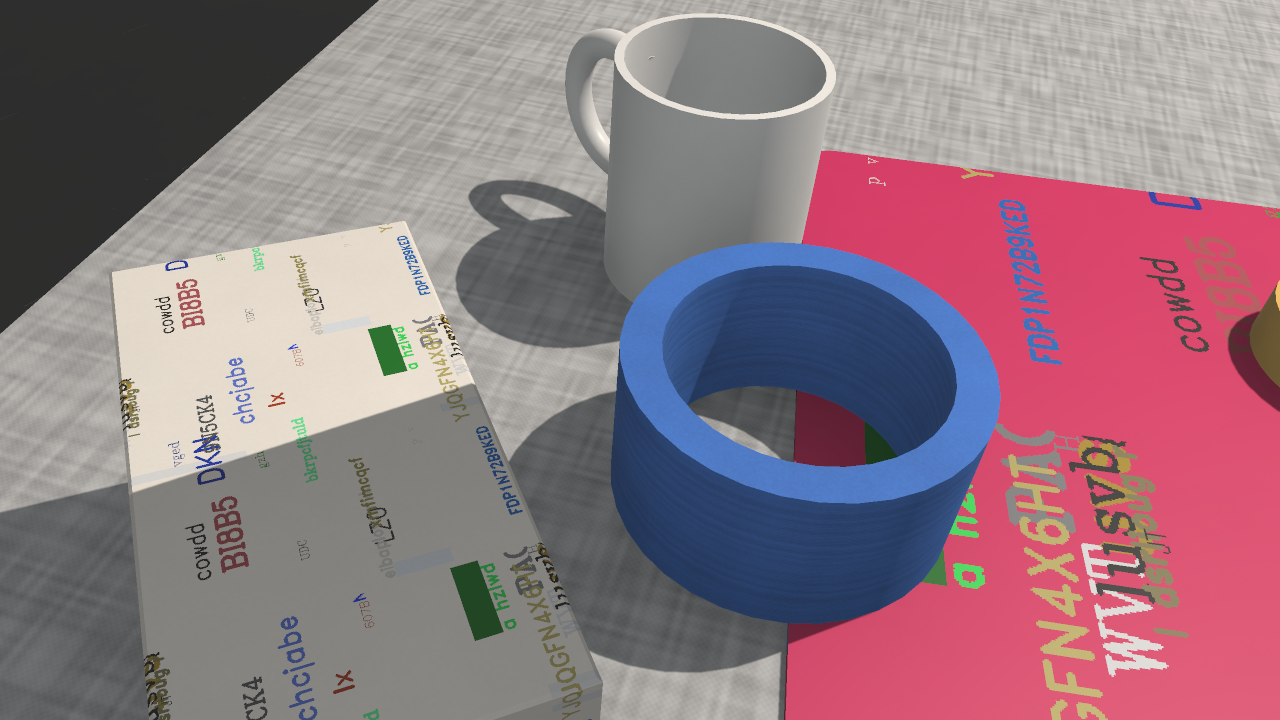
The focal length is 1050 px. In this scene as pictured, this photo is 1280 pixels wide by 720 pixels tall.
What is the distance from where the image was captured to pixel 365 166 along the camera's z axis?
0.412 metres

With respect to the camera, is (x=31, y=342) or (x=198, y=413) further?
(x=31, y=342)

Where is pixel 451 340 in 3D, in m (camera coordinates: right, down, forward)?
(-0.042, -0.004, 0.233)

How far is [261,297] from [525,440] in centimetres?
9.7

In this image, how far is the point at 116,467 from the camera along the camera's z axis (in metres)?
0.294

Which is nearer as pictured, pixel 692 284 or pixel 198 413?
pixel 198 413

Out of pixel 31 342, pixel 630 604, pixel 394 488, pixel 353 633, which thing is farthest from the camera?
pixel 31 342

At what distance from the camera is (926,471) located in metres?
0.245

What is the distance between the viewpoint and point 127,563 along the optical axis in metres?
0.271

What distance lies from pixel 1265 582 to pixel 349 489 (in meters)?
0.246

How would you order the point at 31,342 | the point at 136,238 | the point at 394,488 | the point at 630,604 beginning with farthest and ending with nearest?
the point at 136,238
the point at 31,342
the point at 630,604
the point at 394,488

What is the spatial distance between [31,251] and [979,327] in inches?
50.77

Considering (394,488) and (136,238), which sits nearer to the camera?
(394,488)

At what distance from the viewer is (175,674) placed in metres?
0.170

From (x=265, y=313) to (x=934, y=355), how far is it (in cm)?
17.1

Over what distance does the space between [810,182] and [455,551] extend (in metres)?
0.195

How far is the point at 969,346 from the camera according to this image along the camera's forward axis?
279mm

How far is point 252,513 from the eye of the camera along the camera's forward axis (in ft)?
0.639

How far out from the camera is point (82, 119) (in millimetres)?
1532

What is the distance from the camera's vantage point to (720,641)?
0.266 metres

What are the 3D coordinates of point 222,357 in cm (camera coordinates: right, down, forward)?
(-8.9, -0.1, 22.4)

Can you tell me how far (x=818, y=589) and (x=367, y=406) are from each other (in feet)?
0.387

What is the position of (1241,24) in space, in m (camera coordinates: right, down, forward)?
(0.325, -0.181, 0.569)
